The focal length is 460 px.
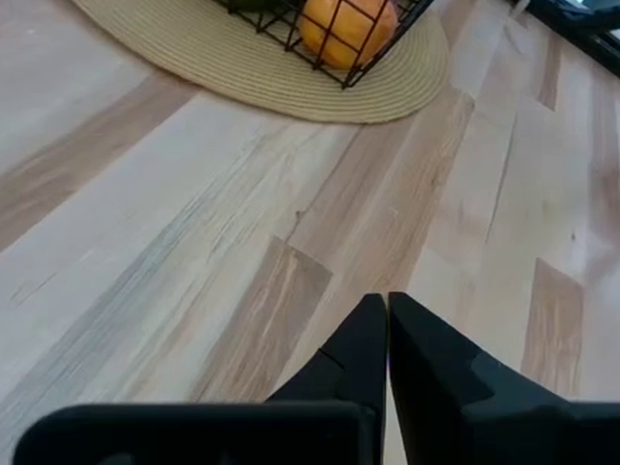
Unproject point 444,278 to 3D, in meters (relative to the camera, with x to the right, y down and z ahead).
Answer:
(0.088, 0.030, 0.291)

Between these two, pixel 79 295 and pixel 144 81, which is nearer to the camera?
pixel 79 295

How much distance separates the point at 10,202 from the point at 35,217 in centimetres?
1.3

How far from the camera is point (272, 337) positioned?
228 millimetres

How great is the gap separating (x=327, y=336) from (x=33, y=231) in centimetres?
14.7

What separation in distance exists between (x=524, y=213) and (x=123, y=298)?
0.30 m

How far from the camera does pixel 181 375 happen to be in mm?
204

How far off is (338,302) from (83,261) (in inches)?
5.02

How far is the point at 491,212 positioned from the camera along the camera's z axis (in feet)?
1.13

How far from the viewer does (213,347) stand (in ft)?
0.71

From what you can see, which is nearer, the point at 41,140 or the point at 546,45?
the point at 41,140

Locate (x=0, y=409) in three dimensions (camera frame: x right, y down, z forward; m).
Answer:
(-0.114, 0.065, 0.175)

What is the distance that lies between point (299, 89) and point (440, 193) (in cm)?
12.9

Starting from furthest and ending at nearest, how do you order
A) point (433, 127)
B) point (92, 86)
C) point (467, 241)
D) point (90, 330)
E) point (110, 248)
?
point (433, 127) > point (467, 241) > point (92, 86) > point (110, 248) > point (90, 330)

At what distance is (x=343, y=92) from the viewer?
35.1 centimetres

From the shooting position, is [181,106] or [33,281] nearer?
[33,281]

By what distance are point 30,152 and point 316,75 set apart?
201 mm

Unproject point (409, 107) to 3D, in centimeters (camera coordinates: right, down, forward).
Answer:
(8.3, -10.4, 37.5)

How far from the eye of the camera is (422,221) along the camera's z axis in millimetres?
311

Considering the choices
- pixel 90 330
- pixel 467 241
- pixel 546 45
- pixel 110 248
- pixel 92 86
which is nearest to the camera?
pixel 90 330

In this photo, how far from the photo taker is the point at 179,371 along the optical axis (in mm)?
205

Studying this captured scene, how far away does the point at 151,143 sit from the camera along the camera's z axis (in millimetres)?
264

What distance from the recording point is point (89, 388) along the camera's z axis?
18.9 centimetres
